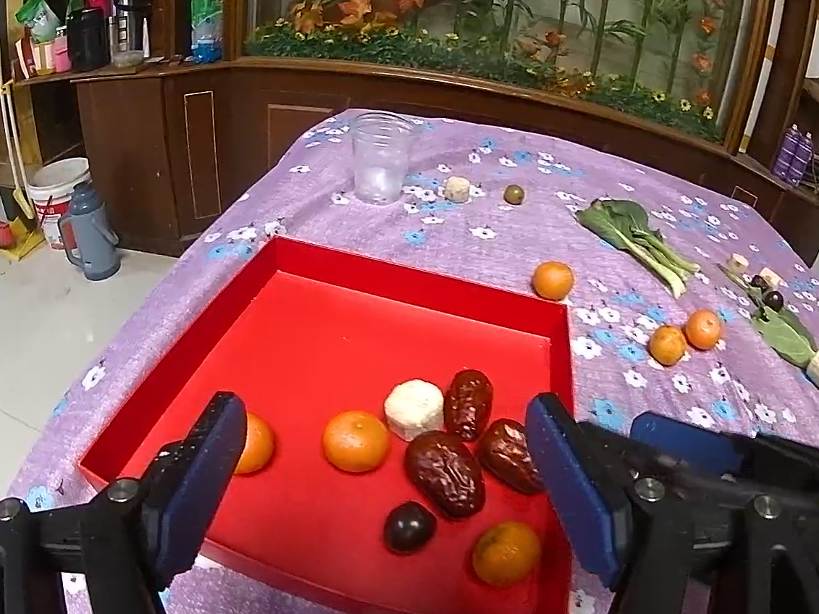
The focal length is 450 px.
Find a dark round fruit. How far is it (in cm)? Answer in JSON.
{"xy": [410, 527], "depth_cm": 17.6}
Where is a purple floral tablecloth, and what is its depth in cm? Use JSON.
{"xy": [612, 379], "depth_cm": 29.4}
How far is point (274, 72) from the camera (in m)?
1.298
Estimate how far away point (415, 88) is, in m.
1.281
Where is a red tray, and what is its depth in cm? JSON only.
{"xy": [316, 310], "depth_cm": 32.5}
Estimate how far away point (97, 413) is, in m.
0.210
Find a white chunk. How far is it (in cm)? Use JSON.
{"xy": [414, 408], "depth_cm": 23.3}
